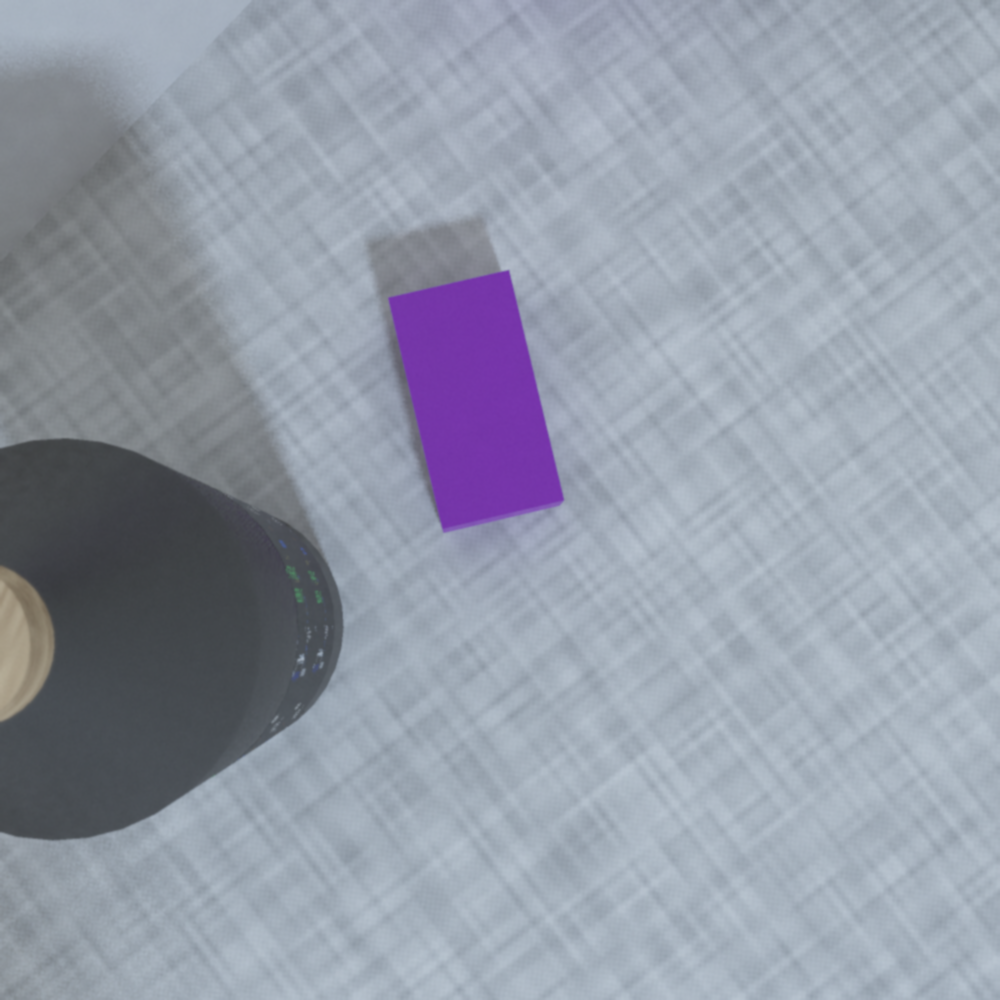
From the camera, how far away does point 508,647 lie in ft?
1.915

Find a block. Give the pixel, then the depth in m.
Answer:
(476, 401), 0.559 m

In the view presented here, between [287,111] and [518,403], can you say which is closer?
[518,403]

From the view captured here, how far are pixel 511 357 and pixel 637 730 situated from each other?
0.143 m

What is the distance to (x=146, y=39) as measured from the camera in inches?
21.60

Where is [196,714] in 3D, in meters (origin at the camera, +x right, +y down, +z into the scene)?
(-0.064, 0.045, 0.335)

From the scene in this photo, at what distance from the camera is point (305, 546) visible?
537 millimetres

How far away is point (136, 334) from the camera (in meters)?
0.589

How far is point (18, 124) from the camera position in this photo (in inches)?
20.40

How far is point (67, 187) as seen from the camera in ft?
1.931

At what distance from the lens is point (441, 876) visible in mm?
578

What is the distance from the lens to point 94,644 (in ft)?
0.994

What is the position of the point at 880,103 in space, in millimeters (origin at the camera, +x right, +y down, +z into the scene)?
(143, -149, 600)

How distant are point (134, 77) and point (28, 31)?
3.44 inches

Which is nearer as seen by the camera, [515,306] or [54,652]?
[54,652]

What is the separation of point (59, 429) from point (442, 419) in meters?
0.144

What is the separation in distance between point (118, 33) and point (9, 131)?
0.161 ft
